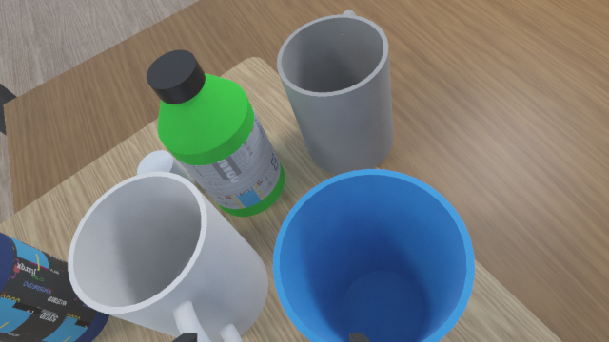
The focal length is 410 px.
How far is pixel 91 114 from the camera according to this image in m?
0.43

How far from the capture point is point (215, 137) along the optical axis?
0.24 meters

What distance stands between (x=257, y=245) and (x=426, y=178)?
0.454 ft

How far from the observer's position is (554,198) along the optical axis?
0.28 m

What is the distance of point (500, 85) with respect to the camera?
33.6 centimetres

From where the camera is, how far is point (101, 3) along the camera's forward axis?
2.32 metres

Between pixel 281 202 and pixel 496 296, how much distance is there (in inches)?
6.47

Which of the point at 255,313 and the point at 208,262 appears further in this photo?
the point at 255,313

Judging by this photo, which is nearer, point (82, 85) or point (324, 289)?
point (324, 289)

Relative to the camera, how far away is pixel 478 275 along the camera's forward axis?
0.27 metres

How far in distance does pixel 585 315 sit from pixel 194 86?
0.27 m

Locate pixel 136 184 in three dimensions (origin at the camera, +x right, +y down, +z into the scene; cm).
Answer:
(-9.6, 0.8, 23.3)

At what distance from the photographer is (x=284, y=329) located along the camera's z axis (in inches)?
10.78

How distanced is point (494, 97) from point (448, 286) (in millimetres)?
202

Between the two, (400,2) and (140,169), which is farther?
(400,2)

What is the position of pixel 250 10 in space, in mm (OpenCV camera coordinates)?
(-61, -182, 461)

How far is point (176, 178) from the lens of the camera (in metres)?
0.22
